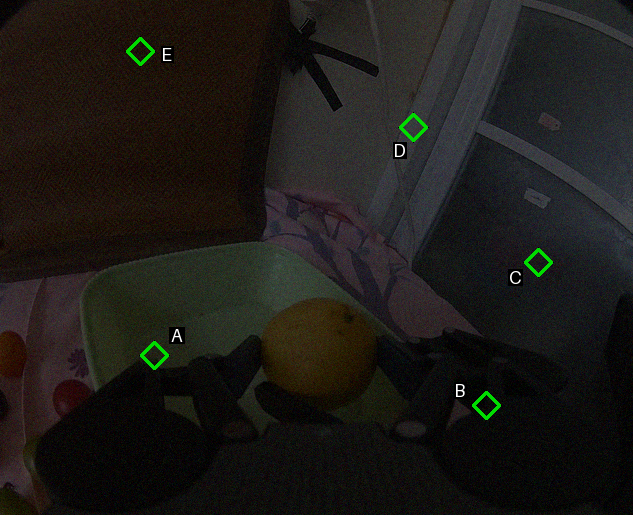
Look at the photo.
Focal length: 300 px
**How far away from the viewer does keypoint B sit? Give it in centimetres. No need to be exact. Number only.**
6

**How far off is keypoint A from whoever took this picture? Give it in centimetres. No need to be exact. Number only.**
17

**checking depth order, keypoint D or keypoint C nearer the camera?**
keypoint C

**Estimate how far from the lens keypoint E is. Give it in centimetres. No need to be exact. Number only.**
19

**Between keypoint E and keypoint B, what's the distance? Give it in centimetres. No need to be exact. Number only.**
36

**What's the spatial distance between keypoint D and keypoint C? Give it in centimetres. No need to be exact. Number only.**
30

